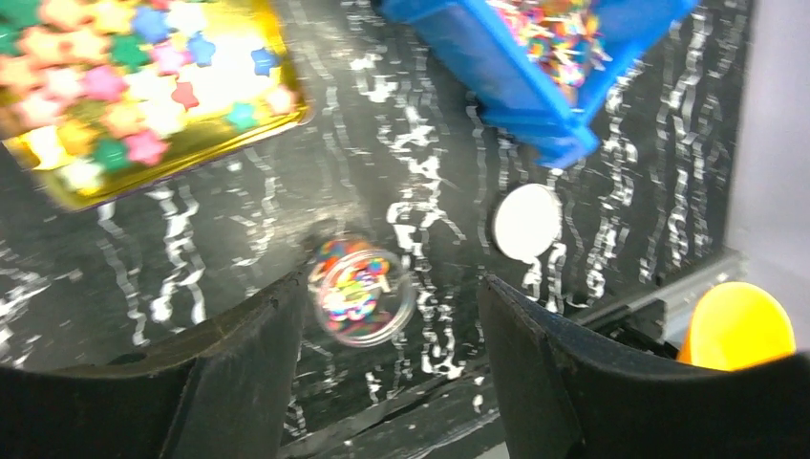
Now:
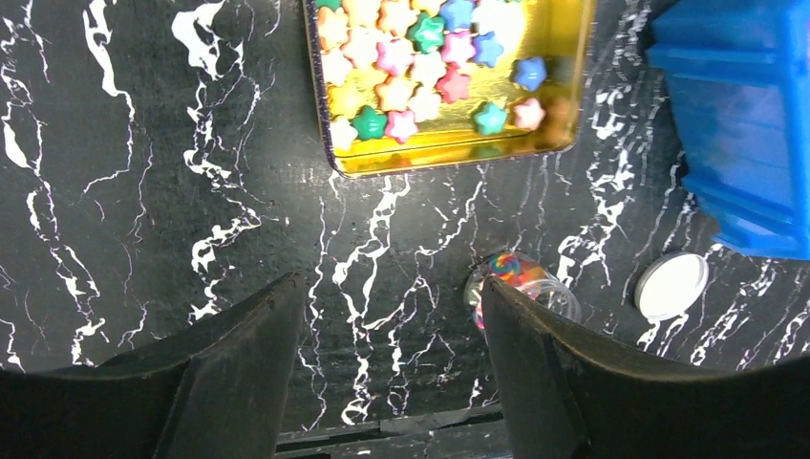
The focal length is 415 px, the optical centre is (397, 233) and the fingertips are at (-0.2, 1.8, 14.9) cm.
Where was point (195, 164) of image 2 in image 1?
out of view
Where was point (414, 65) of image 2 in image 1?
[127, 86]
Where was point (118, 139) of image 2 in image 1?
out of view
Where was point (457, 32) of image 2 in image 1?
[158, 42]
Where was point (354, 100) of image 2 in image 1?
[85, 137]
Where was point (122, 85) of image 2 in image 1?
out of view
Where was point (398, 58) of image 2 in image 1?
[107, 85]
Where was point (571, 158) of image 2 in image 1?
[356, 129]
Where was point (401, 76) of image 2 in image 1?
[119, 100]
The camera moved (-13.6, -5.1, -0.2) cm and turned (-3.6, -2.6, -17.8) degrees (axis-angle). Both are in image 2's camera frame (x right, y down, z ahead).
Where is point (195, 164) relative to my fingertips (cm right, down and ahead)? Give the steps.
Same point in image 1: out of view, so can't triangulate
Depth by eye ≈ 27.9 cm
Right of the camera = (x − centre x) × depth / focal length = (195 − 397) × 27.9 / 415 = -13.6 cm
Down from the camera = (y − centre y) × depth / focal length = (164 − 233) × 27.9 / 415 = -4.6 cm
From the fingertips = (right, down, depth) − fingertips = (-13.6, -4.6, 27.9) − (-0.2, 1.8, 14.9) = (-13.4, -6.4, 13.0) cm
Would the fingertips close on that exact spot? no
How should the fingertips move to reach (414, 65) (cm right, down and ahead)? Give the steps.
Same point in image 1: (127, 86)
Lens distortion: small
Without the rotation = (127, 86) rotated by (3.6, 2.6, 17.8) degrees = (207, -13)
Shift in x = 207 − 414 = -207 px
Pixels from centre = 207 − 397 = -190 px
Depth = (focal length × move right − pixels from centre × move ahead) / shift = (415 × (-13.6) − (-190) × (-0.2)) / (-207) = (-5644 − 38) / (-207) = -5682 / (-207) = 27.4 cm
Right of the camera = (x − centre x) × depth / focal length = (414 − 397) × 27.4 / 415 = 1.1 cm
Down from the camera = (y − centre y) × depth / focal length = (65 − 233) × 27.4 / 415 = -11.1 cm
From the fingertips = (right, down, depth) − fingertips = (1.1, -11.1, 27.4) − (-0.2, 1.8, 14.9) = (1.3, -12.9, 12.5) cm
Would the fingertips close on that exact spot? no
